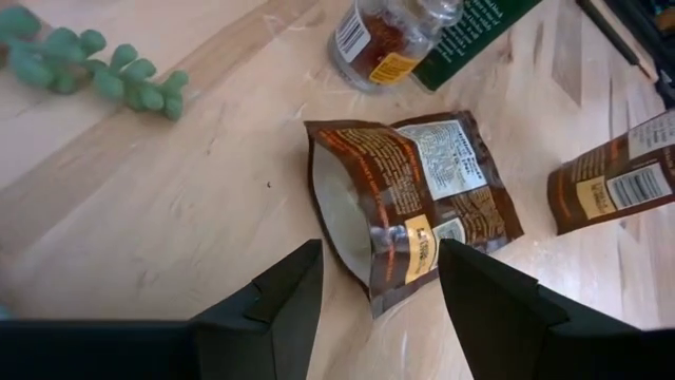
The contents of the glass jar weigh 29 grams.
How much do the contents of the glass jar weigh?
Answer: The contents of the glass jar weigh 29 grams.
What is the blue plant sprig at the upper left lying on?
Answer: The sprig is green; it's on a wooden surface.
Which is the more distant of the spot at (306,40) and the point seen at (406,201)? Answer in a sentence.
Answer: Out of the spot at (306,40) and the point seen at (406,201), the one further from the camera is the spot at (306,40).
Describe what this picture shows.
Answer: Two black gripper fingers reach toward a brown packet on a light wooden surface, with a glass jar, a green sprig and another brown package nearby.
How far would I have to move to get from the point seen at (406,201) to the spot at (625,224) in a straight line in centimeters? Answer in a sentence.
Answer: Going straight from the point seen at (406,201) to the spot at (625,224) covers 25.2 cm.
Quick check: how far is the spot at (266,81) from the spot at (209,261) in centimeters? Answer in a sentence.
Answer: distance from the spot at (266,81) to the spot at (209,261) is roughly 7.6 cm
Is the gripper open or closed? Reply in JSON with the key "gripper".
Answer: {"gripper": "open"}
Is it the case that the spot at (209,261) lies farther from the camera than the spot at (266,81)? Return a boolean.
Answer: false
